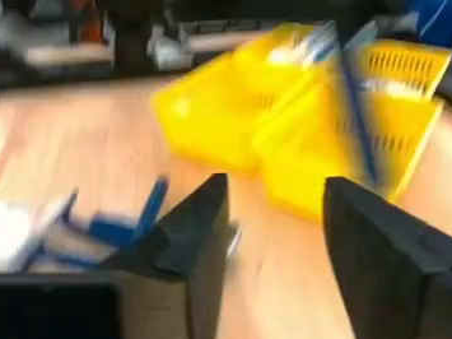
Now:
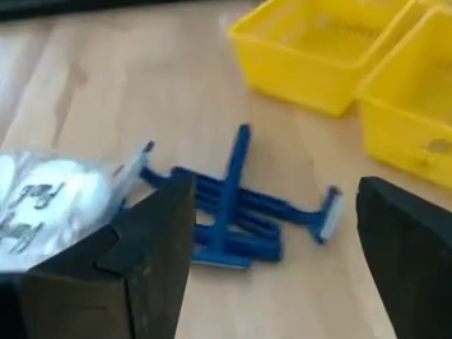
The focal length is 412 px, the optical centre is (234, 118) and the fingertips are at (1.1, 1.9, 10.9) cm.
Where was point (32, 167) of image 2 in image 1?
out of view
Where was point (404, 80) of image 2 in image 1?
[299, 137]
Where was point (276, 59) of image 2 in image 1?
[191, 120]
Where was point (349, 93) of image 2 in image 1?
[253, 148]
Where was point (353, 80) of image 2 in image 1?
[256, 138]
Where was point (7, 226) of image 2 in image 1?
out of view
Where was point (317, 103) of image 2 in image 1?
[229, 158]
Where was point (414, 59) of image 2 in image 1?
[307, 120]
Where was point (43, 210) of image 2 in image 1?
out of view
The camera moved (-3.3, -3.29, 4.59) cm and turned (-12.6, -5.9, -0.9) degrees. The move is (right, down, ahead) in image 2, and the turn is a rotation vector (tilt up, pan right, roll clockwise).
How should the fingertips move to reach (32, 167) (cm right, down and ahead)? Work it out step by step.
In image 1: out of view, so can't triangulate
Depth by eye ≈ 25.9 cm
Right of the camera = (x - centre x) × depth / focal length = (32 - 234) × 25.9 / 412 = -12.7 cm
Down from the camera = (y - centre y) × depth / focal length = (167 - 118) × 25.9 / 412 = 3.1 cm
Offset = (right, down, depth) - fingertips = (-12.7, 3.1, 25.9) - (1.1, 1.9, 10.9) = (-13.8, 1.2, 15.0) cm
Between the fingers? no
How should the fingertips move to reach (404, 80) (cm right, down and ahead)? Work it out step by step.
In image 1: (299, 137)
Lens distortion: small
Without the rotation = (299, 137) rotated by (12.6, 5.9, 0.9) degrees = (345, 46)
Disparity in x = 345 - 404 = -59 px
Pixels from centre = 345 - 234 = 111 px
Depth = (focal length × move right - pixels from centre × move ahead) / disparity = (412 × (-3.3) - 111 × 4.59) / (-59) = (-1359.6 - 509.49) / (-59) = -1869.09 / (-59) = 31.7 cm
Right of the camera = (x - centre x) × depth / focal length = (404 - 234) × 31.7 / 412 = 13.1 cm
Down from the camera = (y - centre y) × depth / focal length = (80 - 118) × 31.7 / 412 = -2.9 cm
Offset = (right, down, depth) - fingertips = (13.1, -2.9, 31.7) - (1.1, 1.9, 10.9) = (12.0, -4.8, 20.8) cm
Between the fingers? no
